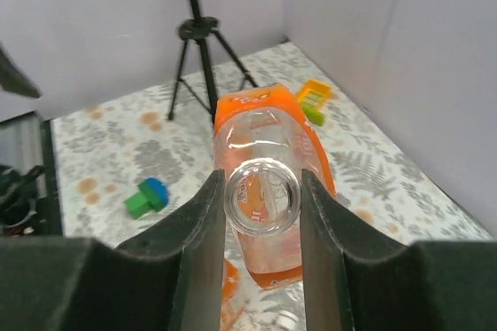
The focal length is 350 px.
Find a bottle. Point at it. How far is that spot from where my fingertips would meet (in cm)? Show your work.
Where the fingertips would meet: pixel (266, 178), depth ≈ 14.9 cm
Bottle: pixel (266, 140), depth ≈ 16.1 cm
Ahead = object depth − fingertip depth = 16.1 − 14.9 = 1.2 cm
Right of the fingertips ≈ 0.0 cm
Down from the fingertips ≈ -1.6 cm
Distance = √(ahead² + right² + down²) = √(1.2² + 0.0² + (-1.6)²) = 2.0 cm
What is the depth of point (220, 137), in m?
0.173
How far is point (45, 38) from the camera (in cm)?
79.5
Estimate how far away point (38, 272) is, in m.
0.032
